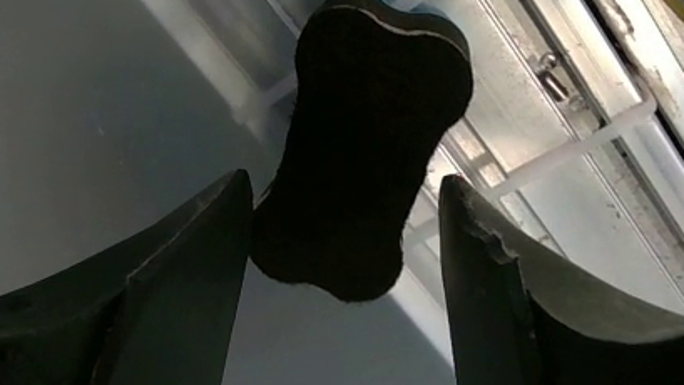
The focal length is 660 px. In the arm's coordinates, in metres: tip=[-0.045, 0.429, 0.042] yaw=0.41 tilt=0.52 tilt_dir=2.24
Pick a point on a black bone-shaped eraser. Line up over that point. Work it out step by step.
Black bone-shaped eraser: pixel (363, 134)
Spot straight below the gripper: (345, 188)
Offset right in the picture ≈ 0.004 m
Offset up in the picture ≈ 0.015 m
Picture right, in the arm's axes = (cos(yaw), sin(yaw)) = (cos(0.41), sin(0.41)) = (0.917, 0.399)
Picture up, in the arm's axes = (-sin(yaw), cos(yaw)) = (-0.399, 0.917)
Move = offset right × picture right + offset up × picture up = 0.004 × (0.917, 0.399) + 0.015 × (-0.399, 0.917) = (-0.002, 0.015) m
Target = tip + move = (-0.045, 0.429) + (-0.002, 0.015) = (-0.047, 0.444) m
Distance to move = √((-0.002)² + 0.015²) = 0.015 m
Lined up to begin with (within 0.02 m)? 0.015 < 0.02, so yes
